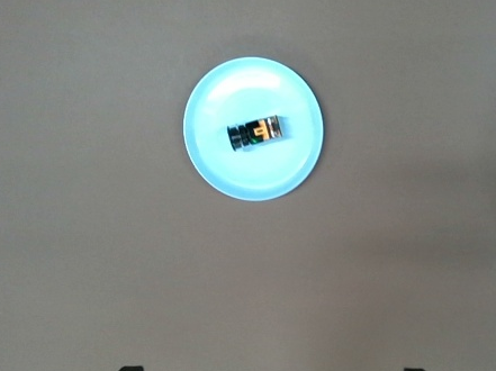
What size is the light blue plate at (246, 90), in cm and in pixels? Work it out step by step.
Actual size ≈ 18.6 cm
Edge pixels: (253, 57), (253, 200)
Apparent size = 200 - 57 = 143 px
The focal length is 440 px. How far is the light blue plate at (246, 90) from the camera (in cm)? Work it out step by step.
Distance = focal length · actual size / apparent size = 440 · 18.6 / 143 = 57.2 cm
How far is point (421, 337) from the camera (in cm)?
66.1
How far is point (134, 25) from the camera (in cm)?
56.5
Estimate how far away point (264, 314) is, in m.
0.664
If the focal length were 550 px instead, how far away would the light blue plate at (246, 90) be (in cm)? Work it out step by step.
Distance = focal length · actual size / apparent size = 550 · 18.6 / 143 = 71.5 cm
